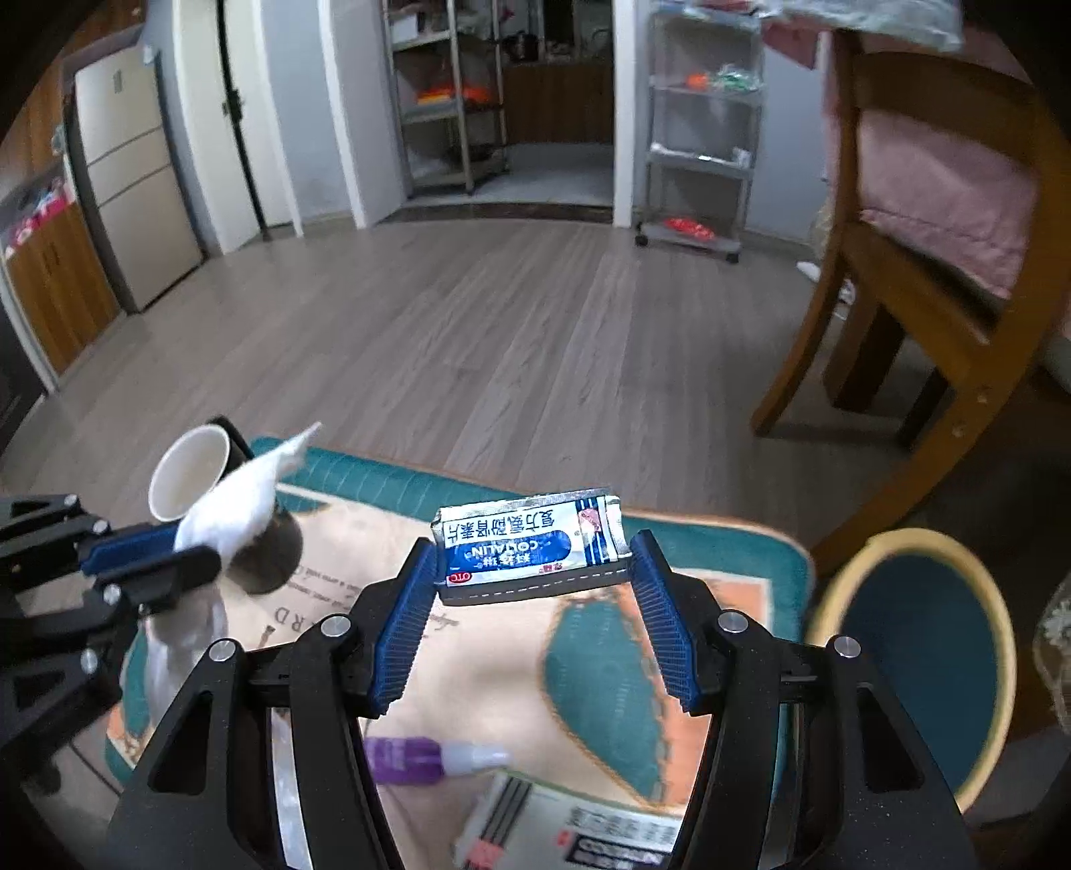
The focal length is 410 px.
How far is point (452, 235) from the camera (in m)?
1.34
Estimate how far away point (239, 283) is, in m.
1.35
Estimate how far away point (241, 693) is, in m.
0.05
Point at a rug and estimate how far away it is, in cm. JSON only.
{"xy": [482, 642], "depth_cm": 24.2}
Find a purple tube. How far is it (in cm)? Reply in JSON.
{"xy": [408, 759], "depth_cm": 16.7}
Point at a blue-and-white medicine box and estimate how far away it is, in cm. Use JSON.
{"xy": [532, 545], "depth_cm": 11.4}
